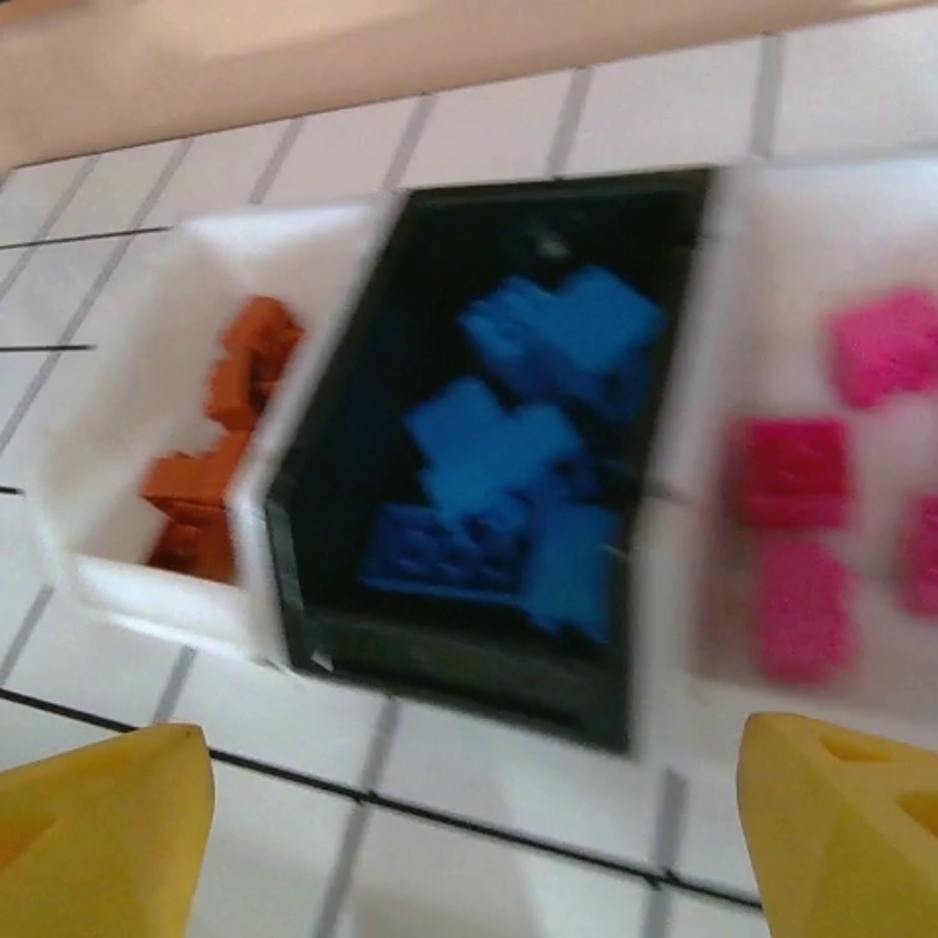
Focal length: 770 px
[request] If the white container at (307, 258) were pushed directly toward the centre of the photo, which way would it move in the image, right or left?
(A) right
(B) left
[reply] A
[request] Which side edge of the image is the white container at (307, 258) not close to, left or right?
(A) right
(B) left
[reply] A
